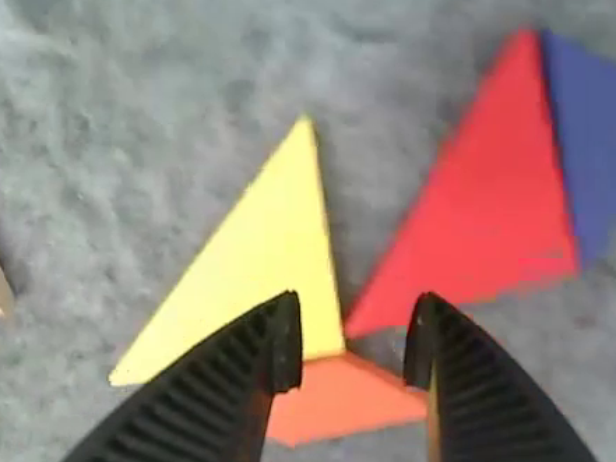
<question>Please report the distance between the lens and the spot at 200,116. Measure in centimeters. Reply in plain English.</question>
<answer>The estimated depth of the spot at 200,116 from the camera is 17.0 cm.</answer>
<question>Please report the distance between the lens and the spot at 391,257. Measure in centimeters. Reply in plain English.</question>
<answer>From where the picture was taken, the spot at 391,257 is about 17.5 cm away.</answer>
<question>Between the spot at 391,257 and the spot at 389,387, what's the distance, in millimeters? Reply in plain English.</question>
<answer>The direct distance between the spot at 391,257 and the spot at 389,387 works out to 41 mm.</answer>
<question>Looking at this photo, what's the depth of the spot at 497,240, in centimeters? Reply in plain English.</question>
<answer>Relative to the camera, the spot at 497,240 sits at a depth of 17.1 cm.</answer>
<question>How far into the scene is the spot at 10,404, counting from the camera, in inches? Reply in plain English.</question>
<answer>The spot at 10,404 appears at a camera distance of 8.0 in.</answer>
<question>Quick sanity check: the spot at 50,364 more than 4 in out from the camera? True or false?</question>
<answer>True</answer>
